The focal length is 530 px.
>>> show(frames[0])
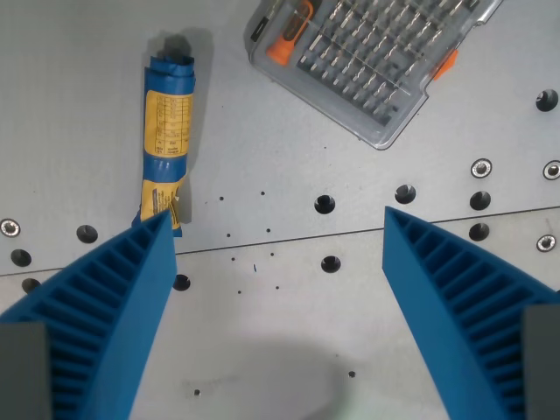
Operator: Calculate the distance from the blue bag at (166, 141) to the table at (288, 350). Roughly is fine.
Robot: Approximately 0.25 metres.
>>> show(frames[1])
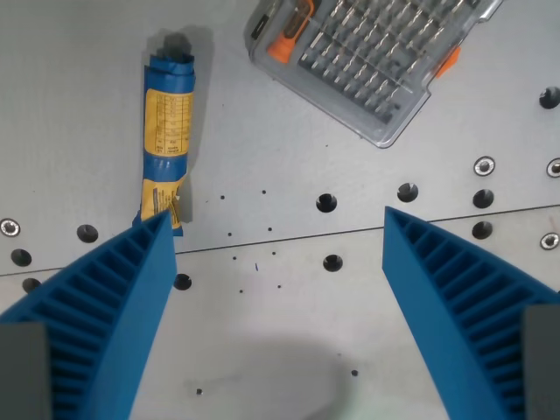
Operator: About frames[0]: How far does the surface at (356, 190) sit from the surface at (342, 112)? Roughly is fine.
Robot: Close to 0.08 metres.
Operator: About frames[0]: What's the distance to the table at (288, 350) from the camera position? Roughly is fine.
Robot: Approximately 0.53 metres.
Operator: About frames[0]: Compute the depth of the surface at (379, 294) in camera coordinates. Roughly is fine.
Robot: The surface at (379, 294) sits about 0.51 metres away.
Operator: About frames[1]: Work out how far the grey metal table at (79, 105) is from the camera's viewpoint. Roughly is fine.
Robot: Around 0.42 metres.
